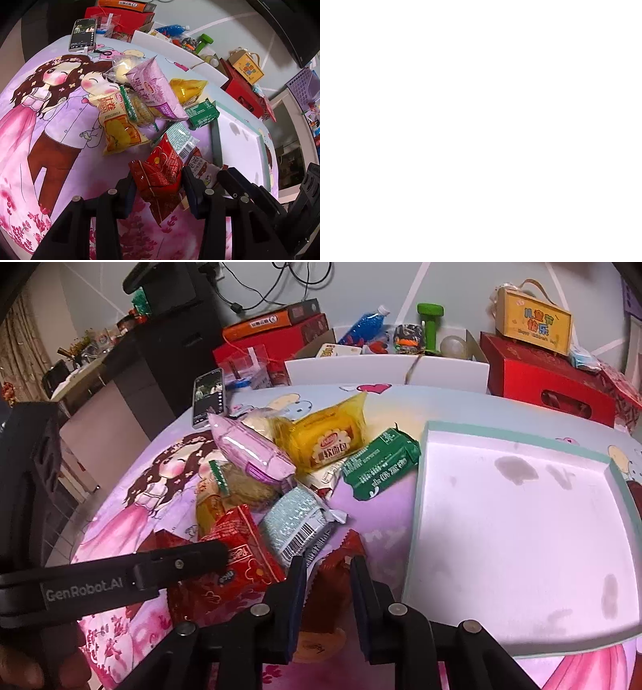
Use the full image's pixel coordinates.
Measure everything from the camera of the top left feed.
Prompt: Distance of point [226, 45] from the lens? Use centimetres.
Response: about 49 centimetres

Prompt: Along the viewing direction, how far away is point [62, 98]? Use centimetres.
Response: about 16 centimetres

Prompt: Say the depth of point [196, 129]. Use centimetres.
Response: about 25 centimetres

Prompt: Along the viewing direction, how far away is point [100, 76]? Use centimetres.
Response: about 21 centimetres

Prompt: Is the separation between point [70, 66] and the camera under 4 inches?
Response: no

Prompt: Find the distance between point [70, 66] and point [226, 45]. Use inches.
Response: about 30 inches

